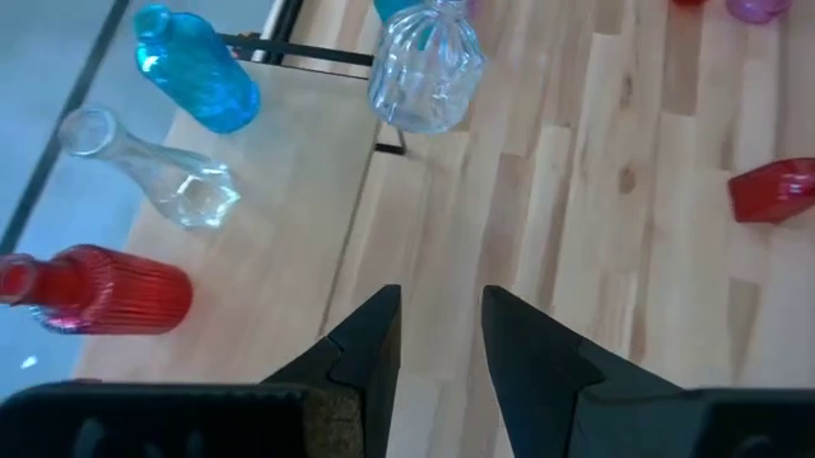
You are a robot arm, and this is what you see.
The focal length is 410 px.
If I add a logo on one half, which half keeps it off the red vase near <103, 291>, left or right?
right
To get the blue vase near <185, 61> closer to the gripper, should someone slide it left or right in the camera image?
right
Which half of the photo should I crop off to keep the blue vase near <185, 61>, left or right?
right
